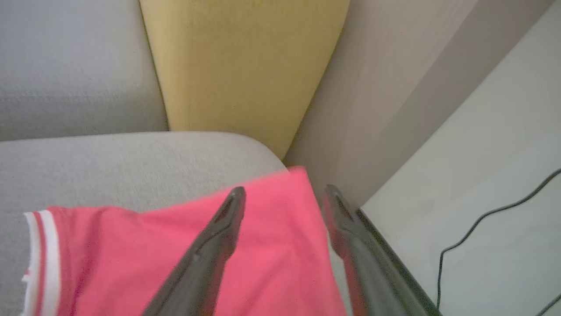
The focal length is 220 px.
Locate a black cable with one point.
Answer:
(480,219)

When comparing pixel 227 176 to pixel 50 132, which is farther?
pixel 50 132

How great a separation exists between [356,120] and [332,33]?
176 millimetres

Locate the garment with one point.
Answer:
(271, 245)

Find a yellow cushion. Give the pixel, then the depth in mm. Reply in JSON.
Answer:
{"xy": [241, 66], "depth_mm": 366}

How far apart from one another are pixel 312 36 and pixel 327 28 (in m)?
0.034

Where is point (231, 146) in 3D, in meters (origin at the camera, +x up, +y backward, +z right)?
(0.046, -0.353, -0.080)

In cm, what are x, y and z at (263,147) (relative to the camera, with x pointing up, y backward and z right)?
(5.1, -39.4, -3.1)

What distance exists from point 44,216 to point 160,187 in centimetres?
9.8

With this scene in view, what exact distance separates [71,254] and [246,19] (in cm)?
35.2

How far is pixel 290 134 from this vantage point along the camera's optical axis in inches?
21.60

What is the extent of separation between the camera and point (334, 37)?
40.6cm

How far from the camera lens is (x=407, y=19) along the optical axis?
35.3 centimetres

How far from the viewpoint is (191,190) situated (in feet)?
0.846

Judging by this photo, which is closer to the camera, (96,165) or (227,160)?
(96,165)

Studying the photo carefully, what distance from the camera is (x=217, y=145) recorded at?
344mm

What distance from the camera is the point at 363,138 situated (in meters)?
0.461

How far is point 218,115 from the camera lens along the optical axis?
42.2 cm

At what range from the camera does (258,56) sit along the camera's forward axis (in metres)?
0.365

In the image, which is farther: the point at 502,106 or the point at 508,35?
the point at 502,106
